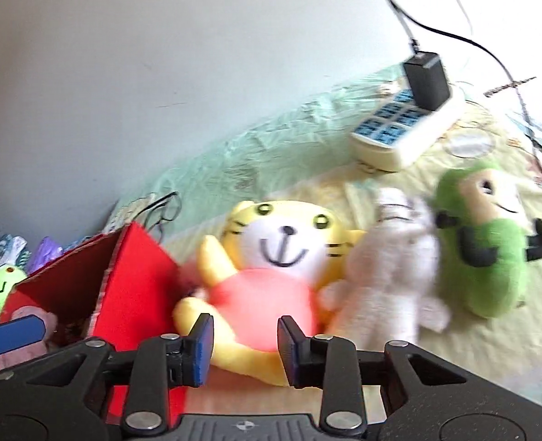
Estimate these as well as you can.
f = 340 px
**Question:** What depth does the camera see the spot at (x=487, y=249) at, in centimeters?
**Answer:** 19.8

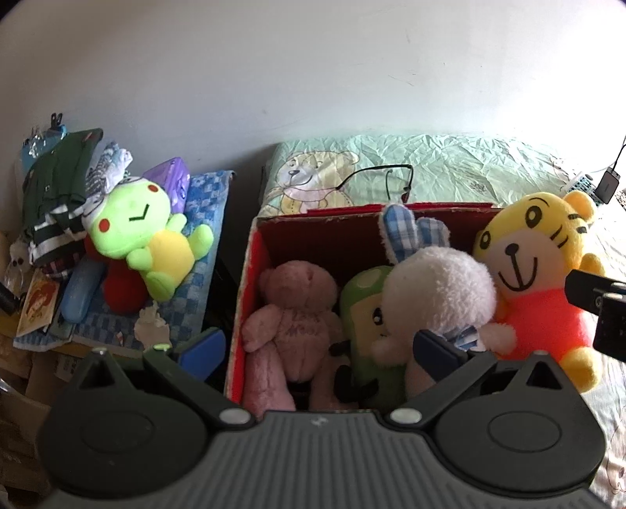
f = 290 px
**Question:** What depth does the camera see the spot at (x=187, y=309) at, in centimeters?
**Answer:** 38.5

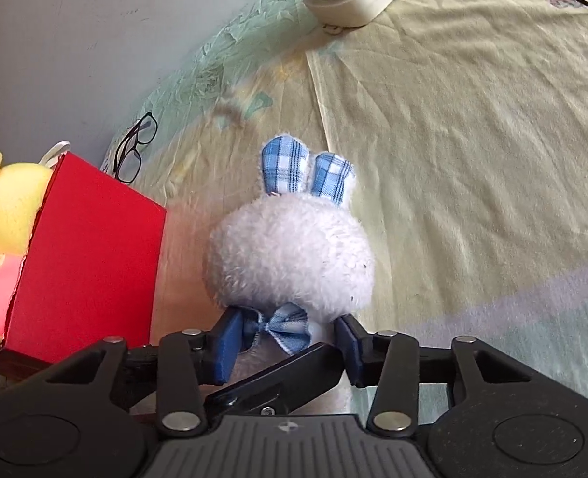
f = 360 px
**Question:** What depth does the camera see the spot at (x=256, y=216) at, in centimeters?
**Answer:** 13.7

